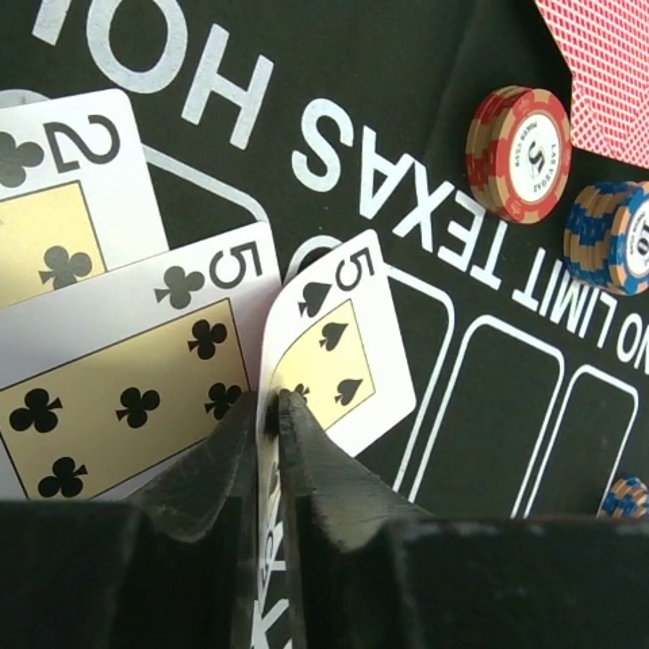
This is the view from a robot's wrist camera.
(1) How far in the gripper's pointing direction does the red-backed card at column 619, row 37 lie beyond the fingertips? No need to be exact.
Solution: 13 cm.
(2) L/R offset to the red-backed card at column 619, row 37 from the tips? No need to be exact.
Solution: Right 12 cm.
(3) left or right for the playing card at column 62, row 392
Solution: Left.
